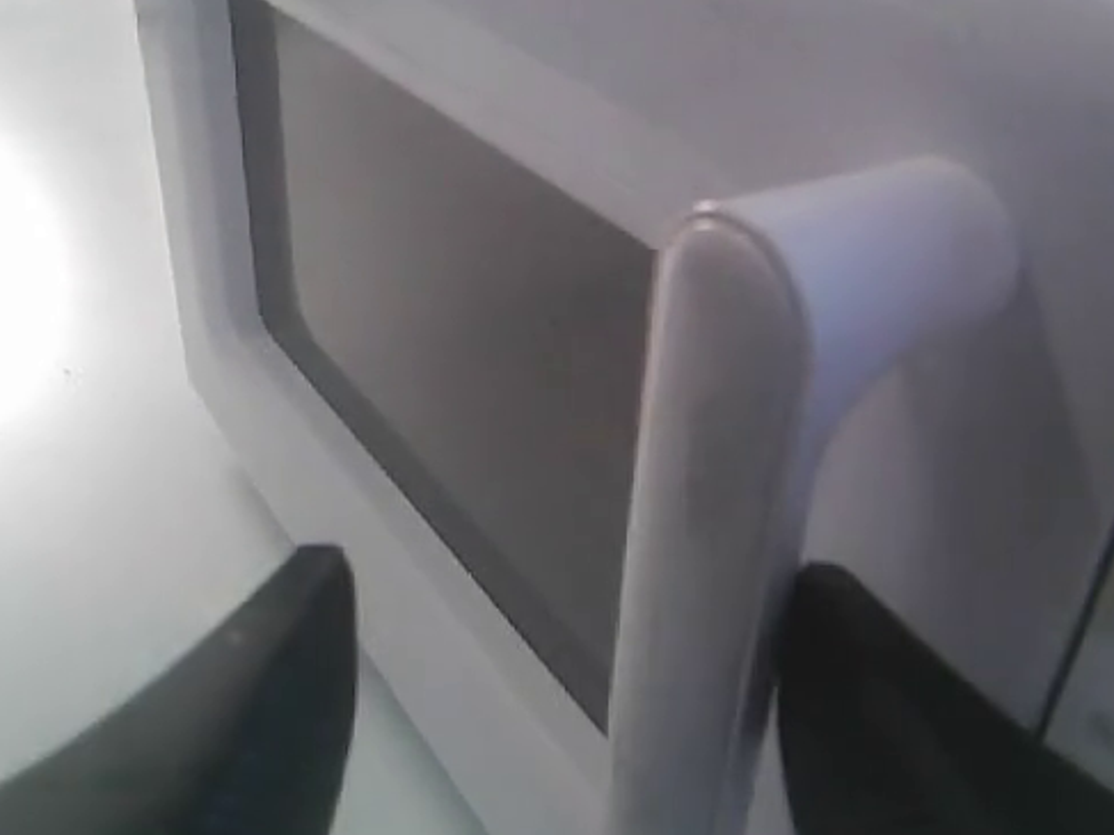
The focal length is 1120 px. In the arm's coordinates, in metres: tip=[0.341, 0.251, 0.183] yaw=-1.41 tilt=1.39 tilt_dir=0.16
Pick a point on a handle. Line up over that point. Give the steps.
Handle: at (792, 291)
Where the gripper would land: below the picture
Error right in the picture ≈ 0.018 m
Error up in the picture ≈ -0.003 m
Picture right, in the arm's axes = (cos(yaw), sin(yaw)) = (cos(-1.41), sin(-1.41)) = (0.160, -0.987)
Picture up, in the arm's axes = (-sin(yaw), cos(yaw)) = (0.987, 0.160)
Move = error right × picture right + error up × picture up = 0.018 × (0.160, -0.987) + (-0.003) × (0.987, 0.160) = (0.000, -0.018) m
Target = tip + move = (0.341, 0.251) + (0.000, -0.018) = (0.341, 0.233) m
Length of the move = √(0.000² + (-0.018)²) = 0.018 m
Lined up before moving (within 0.02 m)? 0.018 < 0.02, so yes
